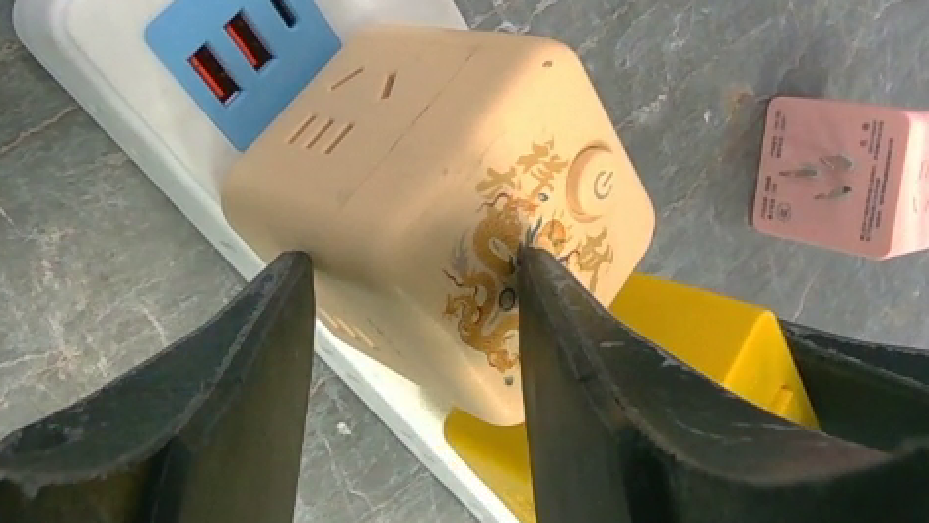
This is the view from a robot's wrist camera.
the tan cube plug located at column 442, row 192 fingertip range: 2.1 centimetres
